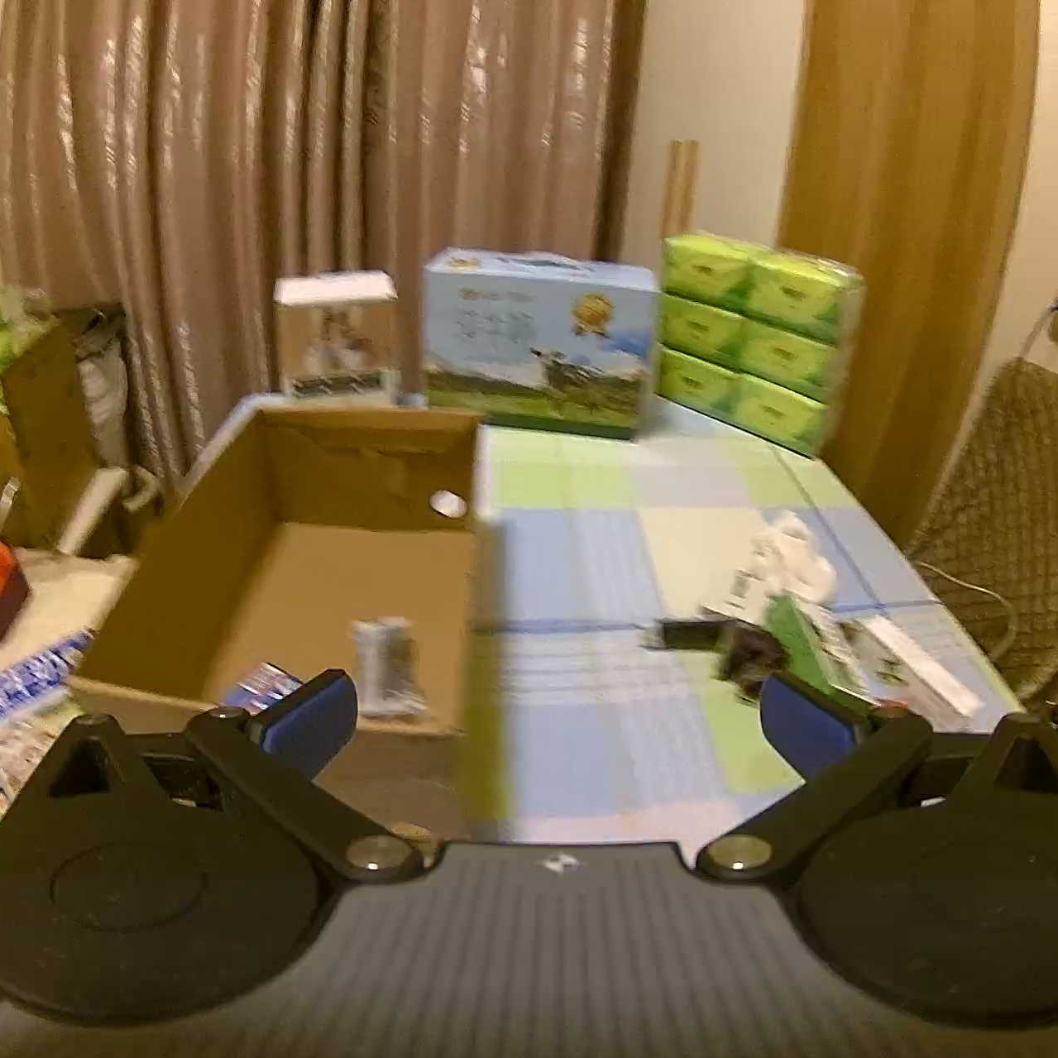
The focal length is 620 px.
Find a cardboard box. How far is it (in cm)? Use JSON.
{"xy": [542, 342], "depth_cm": 71.9}
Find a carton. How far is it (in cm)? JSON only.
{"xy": [308, 532], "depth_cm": 57.0}
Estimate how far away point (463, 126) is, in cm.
127.3
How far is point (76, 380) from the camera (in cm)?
107.6
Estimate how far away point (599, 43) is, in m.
1.200
